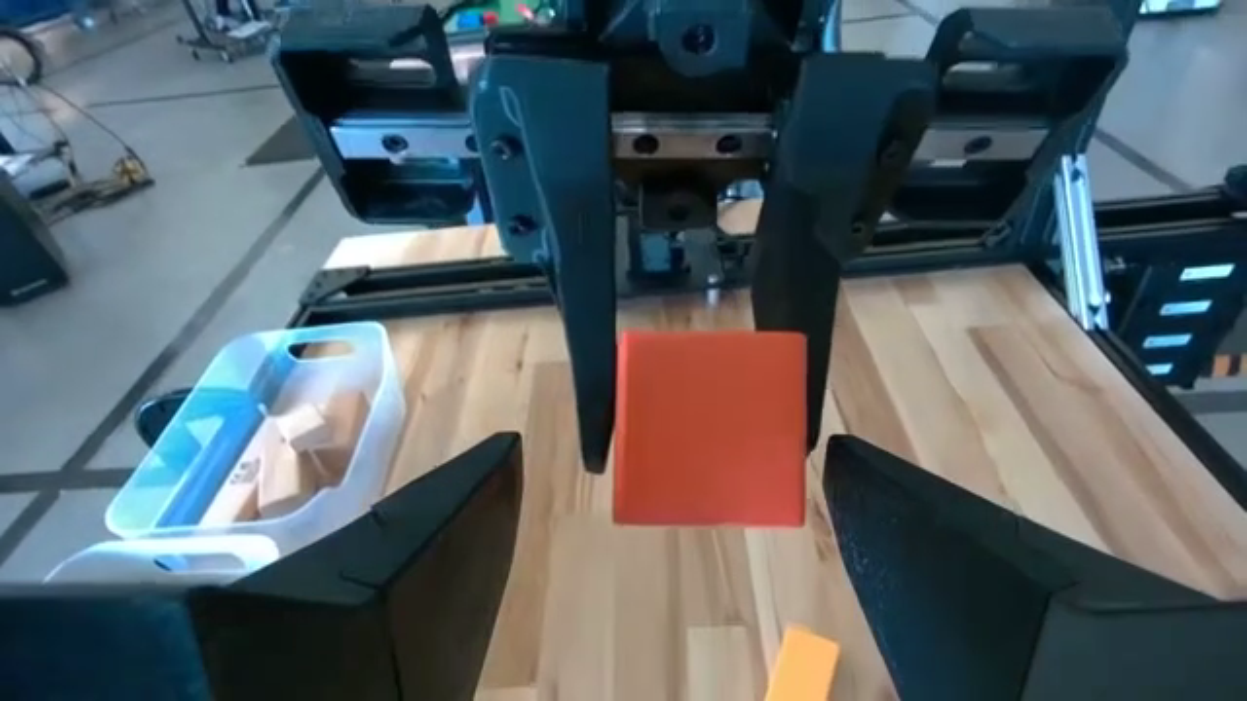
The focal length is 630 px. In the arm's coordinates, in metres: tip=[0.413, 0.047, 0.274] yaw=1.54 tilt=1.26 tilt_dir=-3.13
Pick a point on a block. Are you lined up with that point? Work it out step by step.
Block: at (712, 429)
Going straight down, the gripper lands at: (686, 466)
Error right in the picture ≈ 0.005 m
Error up in the picture ≈ 0.003 m
Picture right, in the arm's axes = (cos(yaw), sin(yaw)) = (cos(1.54), sin(1.54)) = (0.031, 1.000)
Picture up, in the arm's axes = (-sin(yaw), cos(yaw)) = (-1.000, 0.031)
Move = error right × picture right + error up × picture up = 0.005 × (0.031, 1.000) + 0.003 × (-1.000, 0.031) = (-0.003, 0.005) m
Goal = tip + move = (0.413, 0.047) + (-0.003, 0.005) = (0.410, 0.052) m
Distance to move = √((-0.003)² + 0.005²) = 0.006 m
Lined up (within 0.02 m)? 0.006 < 0.02, so yes
